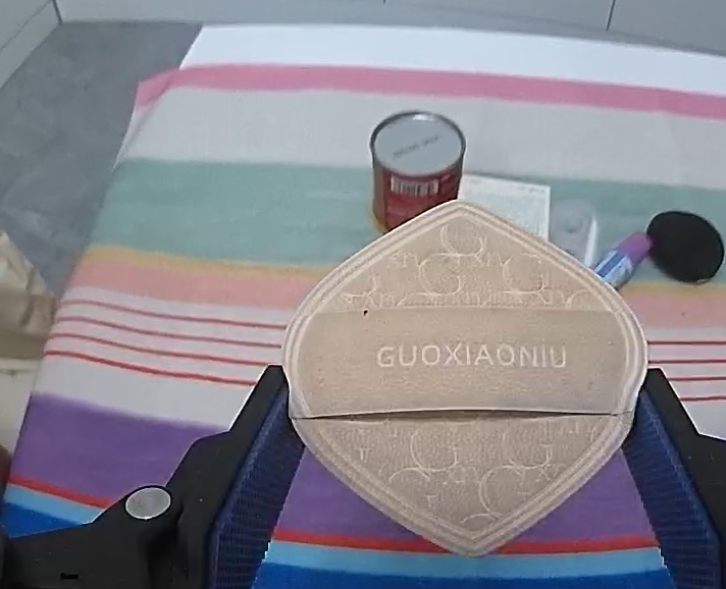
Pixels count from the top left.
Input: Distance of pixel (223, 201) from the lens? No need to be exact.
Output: 0.41 metres.
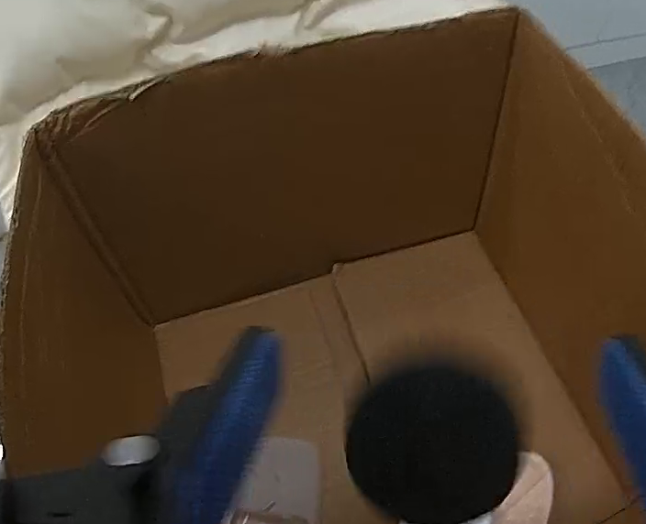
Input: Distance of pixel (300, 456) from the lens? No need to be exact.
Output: 0.35 metres.
